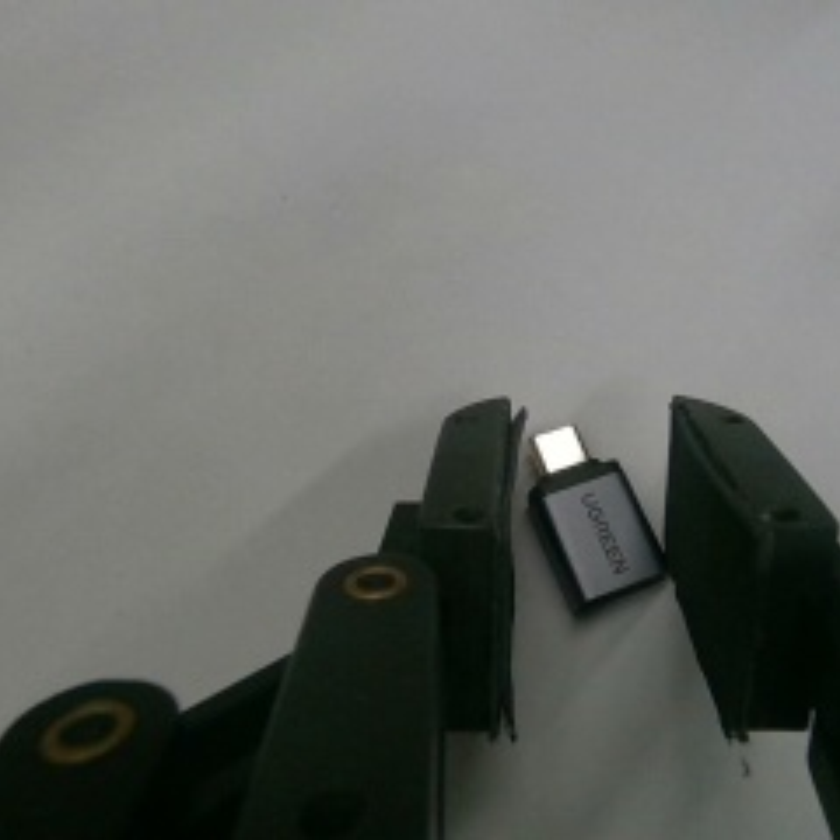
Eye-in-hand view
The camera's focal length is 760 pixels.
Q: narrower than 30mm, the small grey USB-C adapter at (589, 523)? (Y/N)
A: Y
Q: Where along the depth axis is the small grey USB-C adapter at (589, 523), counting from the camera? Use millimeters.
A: 109mm
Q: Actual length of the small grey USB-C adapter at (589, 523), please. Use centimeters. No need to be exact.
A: 3cm
